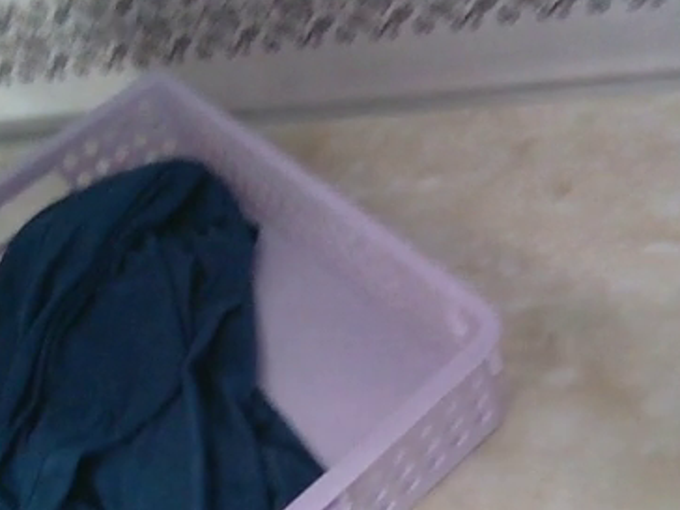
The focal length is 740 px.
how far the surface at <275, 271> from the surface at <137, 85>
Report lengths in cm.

16

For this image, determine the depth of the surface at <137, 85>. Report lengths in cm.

51

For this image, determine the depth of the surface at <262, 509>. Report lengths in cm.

34

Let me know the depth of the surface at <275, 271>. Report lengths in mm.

467

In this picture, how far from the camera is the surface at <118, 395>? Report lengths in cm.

39

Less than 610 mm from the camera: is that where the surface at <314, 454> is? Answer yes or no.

yes

